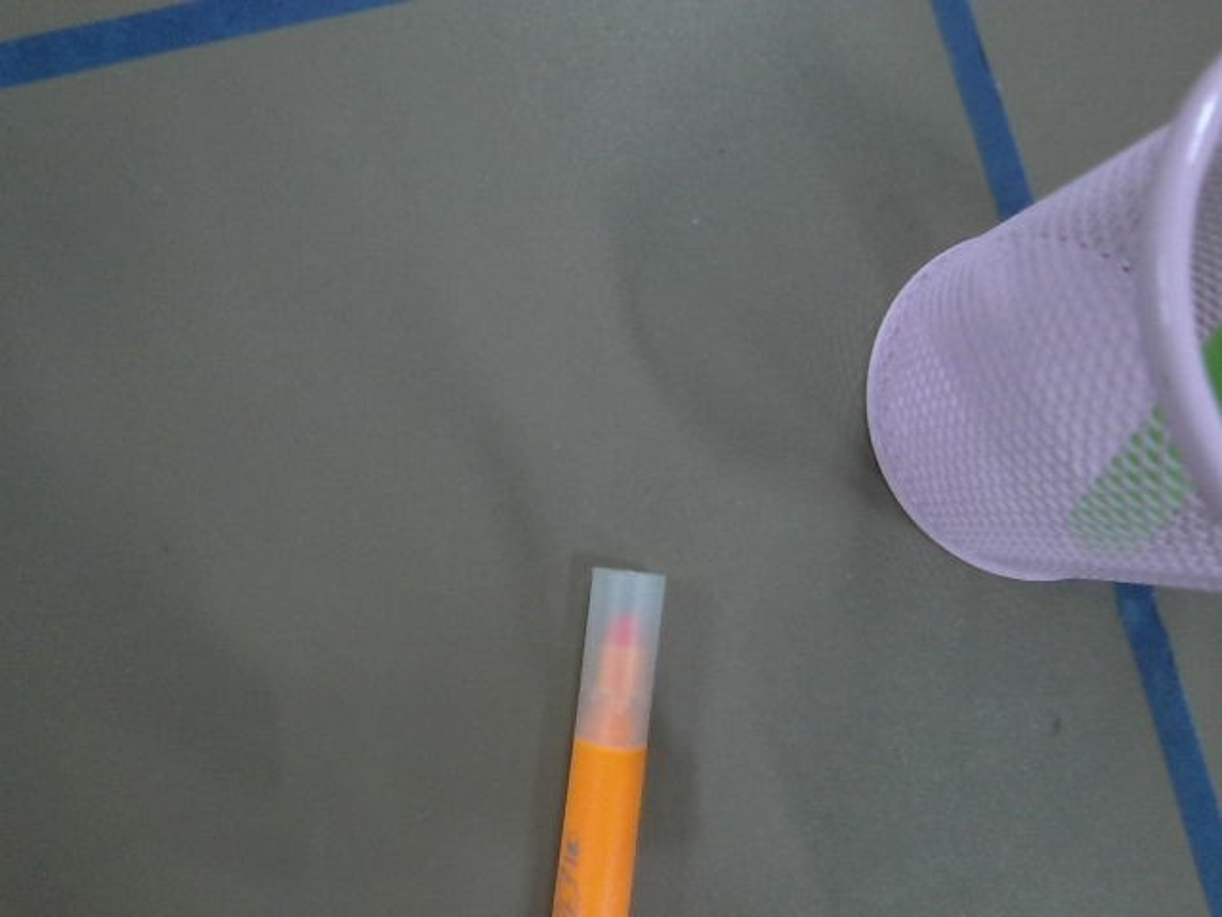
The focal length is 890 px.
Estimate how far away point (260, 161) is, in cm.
19.4
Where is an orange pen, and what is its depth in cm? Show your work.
Pixel: (625, 600)
Endpoints: (575, 741), (645, 749)
Apparent size = sqrt((645 - 575)**2 + (749 - 741)**2) = 70 px
Real size ~ 1.5 cm
Depth = focal length * real size / apparent size = 890 * 1.5 / 70 = 19.1 cm
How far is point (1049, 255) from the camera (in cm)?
14.7
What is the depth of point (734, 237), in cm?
20.6
